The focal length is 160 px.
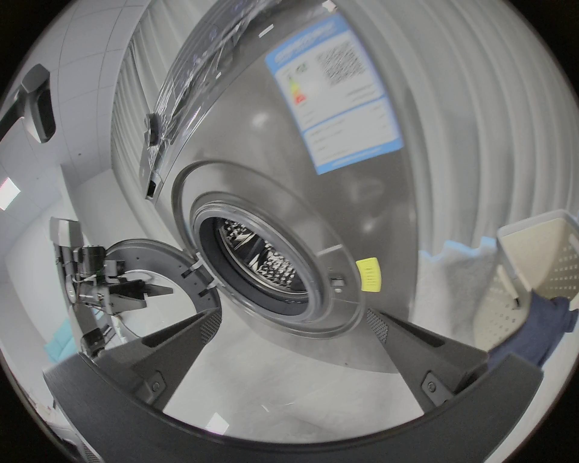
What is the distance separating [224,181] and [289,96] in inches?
5.27

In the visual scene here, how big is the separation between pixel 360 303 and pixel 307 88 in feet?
0.798

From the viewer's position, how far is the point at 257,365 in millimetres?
536

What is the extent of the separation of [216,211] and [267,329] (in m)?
0.433

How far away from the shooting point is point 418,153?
0.082 metres

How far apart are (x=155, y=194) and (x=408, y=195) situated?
0.489 metres

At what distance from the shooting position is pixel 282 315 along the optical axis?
356 mm

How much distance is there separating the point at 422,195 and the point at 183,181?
323 millimetres

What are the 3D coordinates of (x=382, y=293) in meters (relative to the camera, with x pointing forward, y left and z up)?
(0.163, -0.112, -0.075)

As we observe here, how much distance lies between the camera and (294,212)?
0.167m

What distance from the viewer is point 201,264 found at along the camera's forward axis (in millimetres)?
415

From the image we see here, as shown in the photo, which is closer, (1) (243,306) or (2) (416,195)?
(2) (416,195)

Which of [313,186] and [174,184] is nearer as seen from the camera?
[313,186]

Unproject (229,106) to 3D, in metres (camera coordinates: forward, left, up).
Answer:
(0.119, 0.056, 0.117)

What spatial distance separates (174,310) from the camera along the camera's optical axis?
0.377m

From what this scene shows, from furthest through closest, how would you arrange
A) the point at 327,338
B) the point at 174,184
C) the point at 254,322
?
the point at 254,322 > the point at 327,338 > the point at 174,184

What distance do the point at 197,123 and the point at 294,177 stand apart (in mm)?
135

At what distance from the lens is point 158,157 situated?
217 mm

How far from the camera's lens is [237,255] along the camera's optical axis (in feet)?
1.572

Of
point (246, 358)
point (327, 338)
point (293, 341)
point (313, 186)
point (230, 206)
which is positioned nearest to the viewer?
point (313, 186)

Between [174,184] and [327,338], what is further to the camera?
[327,338]

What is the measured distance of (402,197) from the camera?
0.336 feet

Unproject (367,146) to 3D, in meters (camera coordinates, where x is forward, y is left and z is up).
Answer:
(0.095, -0.055, 0.059)
